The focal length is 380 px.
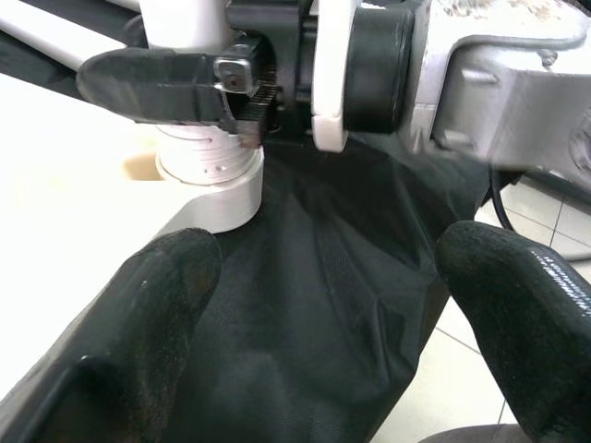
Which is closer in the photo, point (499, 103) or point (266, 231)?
point (499, 103)

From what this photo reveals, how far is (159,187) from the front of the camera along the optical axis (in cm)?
19.7

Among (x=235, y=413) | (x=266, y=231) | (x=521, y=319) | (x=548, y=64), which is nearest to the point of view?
(x=521, y=319)

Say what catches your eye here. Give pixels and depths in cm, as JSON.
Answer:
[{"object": "corner socket", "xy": [217, 197], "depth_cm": 20.1}]

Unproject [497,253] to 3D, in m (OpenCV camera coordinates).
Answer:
(0.041, 0.007, 0.078)

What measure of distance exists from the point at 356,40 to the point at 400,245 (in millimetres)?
151

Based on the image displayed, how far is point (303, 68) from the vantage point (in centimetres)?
12.0

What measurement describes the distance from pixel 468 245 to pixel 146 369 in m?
0.071

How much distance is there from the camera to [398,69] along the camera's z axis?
114 mm

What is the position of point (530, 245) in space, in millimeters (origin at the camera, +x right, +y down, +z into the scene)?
(46, 5, 74)

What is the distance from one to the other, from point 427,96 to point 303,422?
0.475 feet

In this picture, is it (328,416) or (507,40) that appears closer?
(507,40)

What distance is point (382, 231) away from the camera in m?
0.246

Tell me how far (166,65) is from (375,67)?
66 mm

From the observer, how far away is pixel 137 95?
0.414 feet

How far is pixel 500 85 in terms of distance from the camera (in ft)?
0.336

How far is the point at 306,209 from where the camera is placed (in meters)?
0.253

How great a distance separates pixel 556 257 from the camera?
0.070 metres
